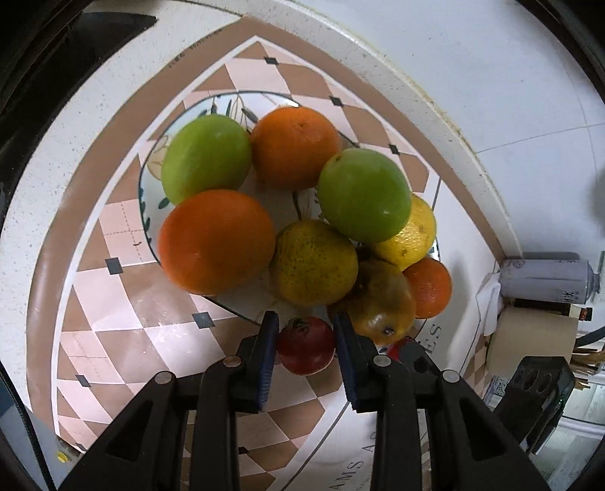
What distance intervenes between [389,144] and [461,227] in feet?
0.536

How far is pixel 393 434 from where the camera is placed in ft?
0.144

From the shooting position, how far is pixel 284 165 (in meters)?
0.131

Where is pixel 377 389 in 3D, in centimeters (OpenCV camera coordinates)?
(2.5, 4.6, 6.7)

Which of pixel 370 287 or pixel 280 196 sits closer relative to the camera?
pixel 370 287

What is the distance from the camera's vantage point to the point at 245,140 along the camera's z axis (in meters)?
0.118

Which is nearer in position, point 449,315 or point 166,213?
point 166,213

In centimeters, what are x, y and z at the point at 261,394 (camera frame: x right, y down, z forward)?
(-1.5, 4.7, 6.9)

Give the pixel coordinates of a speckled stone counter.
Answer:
(49, 159)

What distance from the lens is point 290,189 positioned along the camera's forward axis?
148 mm

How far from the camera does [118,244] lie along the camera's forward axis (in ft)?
0.432

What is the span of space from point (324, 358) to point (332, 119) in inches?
8.08

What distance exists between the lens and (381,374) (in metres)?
0.069

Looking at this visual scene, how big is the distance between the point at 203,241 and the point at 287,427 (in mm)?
196

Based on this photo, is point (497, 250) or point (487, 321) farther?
point (497, 250)

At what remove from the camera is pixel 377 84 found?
0.207m

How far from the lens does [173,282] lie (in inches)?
4.09

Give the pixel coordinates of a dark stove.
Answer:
(57, 49)

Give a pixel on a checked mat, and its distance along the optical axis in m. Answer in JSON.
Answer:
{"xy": [125, 329], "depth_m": 0.132}

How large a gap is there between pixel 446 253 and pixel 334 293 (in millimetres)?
211

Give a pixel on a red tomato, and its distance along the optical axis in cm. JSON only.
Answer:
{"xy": [305, 349], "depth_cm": 10.7}

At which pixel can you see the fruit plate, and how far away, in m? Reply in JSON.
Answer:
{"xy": [146, 223], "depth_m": 0.117}

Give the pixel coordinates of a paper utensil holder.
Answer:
[529,340]
